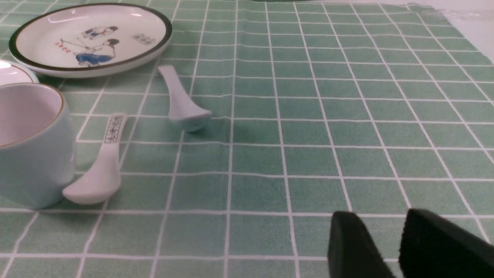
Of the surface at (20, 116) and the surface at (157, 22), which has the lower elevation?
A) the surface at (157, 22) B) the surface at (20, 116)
A)
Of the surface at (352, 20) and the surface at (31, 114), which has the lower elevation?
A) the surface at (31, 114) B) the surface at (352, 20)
B)
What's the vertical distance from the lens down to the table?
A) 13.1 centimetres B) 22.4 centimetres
B)
